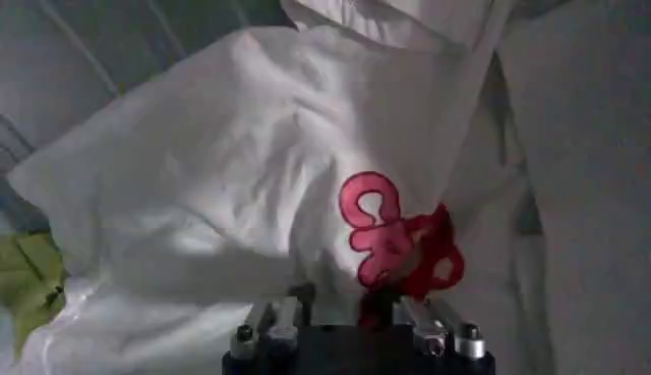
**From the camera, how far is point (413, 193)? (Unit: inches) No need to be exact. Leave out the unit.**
11

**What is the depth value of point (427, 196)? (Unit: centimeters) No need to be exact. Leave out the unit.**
29

